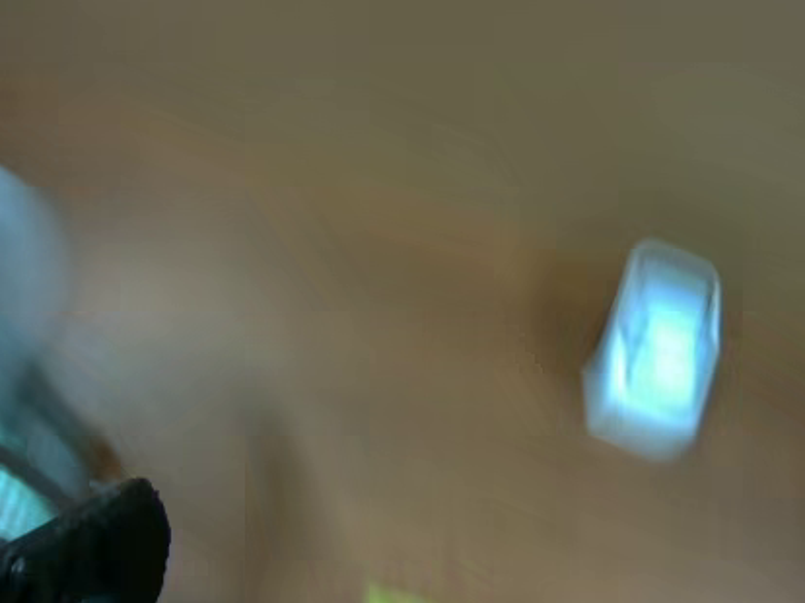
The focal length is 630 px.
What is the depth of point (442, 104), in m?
0.522
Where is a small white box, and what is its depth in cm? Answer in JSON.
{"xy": [656, 358], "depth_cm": 57.6}
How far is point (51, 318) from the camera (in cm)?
53.8
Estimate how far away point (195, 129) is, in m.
0.613
